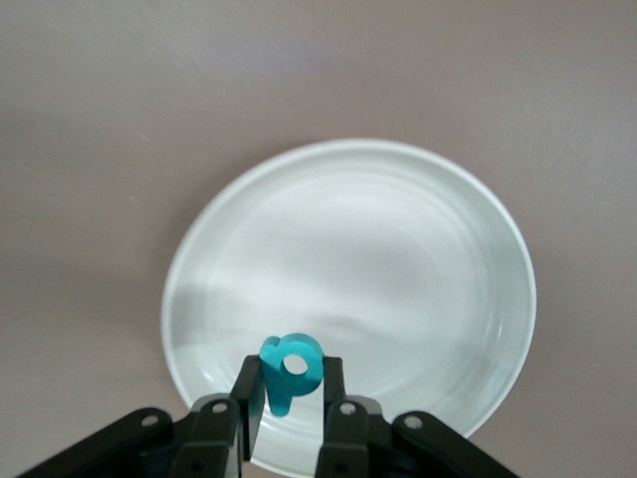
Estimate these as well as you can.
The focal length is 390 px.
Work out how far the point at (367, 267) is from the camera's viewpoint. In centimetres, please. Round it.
22
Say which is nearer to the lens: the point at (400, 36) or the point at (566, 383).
point at (400, 36)
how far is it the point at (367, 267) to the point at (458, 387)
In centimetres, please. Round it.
10
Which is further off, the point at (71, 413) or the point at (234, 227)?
point at (71, 413)
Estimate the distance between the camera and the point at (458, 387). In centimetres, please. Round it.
23
